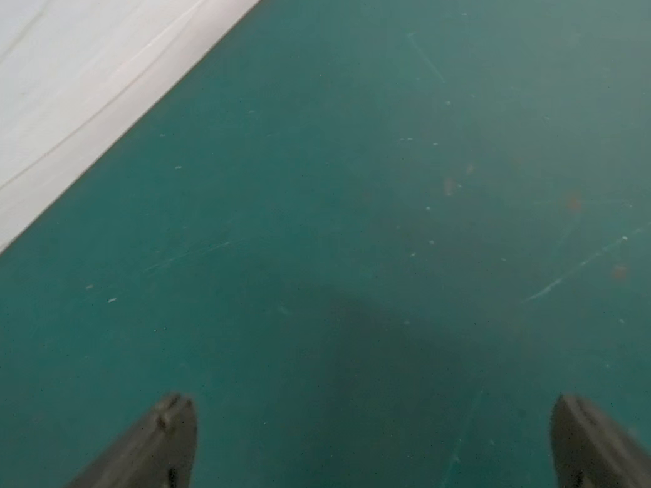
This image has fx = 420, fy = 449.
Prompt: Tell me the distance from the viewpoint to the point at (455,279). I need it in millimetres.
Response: 192 millimetres.

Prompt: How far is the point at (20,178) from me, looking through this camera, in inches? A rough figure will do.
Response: 11 inches.

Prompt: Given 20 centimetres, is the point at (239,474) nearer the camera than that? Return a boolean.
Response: True

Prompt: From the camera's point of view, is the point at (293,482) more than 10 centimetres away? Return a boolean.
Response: True

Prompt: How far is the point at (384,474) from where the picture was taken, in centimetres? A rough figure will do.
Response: 16 centimetres.

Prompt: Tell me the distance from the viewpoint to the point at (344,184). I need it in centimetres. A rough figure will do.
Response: 23 centimetres.

